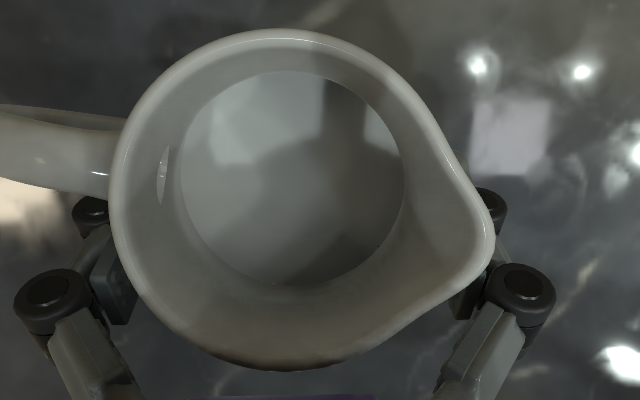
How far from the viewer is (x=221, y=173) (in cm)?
12.5

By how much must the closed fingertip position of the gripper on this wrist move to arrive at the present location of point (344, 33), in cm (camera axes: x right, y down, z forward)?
(1.9, -7.1, 7.3)

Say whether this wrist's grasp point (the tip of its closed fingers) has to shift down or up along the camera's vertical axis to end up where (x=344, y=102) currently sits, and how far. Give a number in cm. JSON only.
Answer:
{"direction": "up", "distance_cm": 2.1}

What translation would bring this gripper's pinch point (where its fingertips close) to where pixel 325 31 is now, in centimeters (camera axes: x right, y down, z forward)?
(1.0, -7.2, 7.3)

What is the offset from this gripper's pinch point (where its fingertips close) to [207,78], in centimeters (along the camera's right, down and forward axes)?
(-1.3, -1.7, -5.0)

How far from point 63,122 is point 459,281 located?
0.357ft

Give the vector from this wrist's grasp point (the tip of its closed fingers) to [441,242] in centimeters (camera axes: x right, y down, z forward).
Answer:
(3.2, 1.4, -4.1)

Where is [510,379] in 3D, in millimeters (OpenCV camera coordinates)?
(102, 96, 237)

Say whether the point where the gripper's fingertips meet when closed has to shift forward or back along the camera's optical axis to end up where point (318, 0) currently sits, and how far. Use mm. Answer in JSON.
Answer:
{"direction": "forward", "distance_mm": 70}

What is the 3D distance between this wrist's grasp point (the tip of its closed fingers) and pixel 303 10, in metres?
0.108

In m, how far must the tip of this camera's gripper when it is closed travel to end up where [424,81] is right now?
0.109

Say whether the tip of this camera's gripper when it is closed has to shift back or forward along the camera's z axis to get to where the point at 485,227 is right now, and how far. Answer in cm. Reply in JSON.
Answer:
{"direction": "back", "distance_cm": 5.1}

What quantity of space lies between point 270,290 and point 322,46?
6.7 centimetres

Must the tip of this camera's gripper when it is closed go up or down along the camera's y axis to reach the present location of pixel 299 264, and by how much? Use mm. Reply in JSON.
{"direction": "down", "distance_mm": 24}

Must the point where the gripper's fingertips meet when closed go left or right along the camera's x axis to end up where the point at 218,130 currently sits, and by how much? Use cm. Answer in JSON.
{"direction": "left", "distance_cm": 2.1}

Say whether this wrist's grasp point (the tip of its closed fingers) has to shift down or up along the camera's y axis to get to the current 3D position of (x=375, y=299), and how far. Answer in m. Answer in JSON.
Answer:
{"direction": "down", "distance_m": 0.026}

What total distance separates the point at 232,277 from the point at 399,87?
6.6 cm

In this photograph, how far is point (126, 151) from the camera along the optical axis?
0.248 feet

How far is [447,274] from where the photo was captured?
0.272 ft

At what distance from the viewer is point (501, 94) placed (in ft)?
0.688
